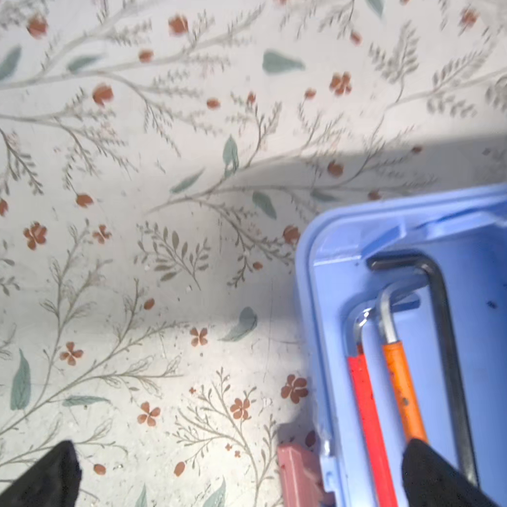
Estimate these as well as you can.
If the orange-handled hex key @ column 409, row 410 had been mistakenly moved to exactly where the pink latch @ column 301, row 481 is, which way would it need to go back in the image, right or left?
right
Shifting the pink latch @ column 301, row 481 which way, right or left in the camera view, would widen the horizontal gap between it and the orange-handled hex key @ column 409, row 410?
left
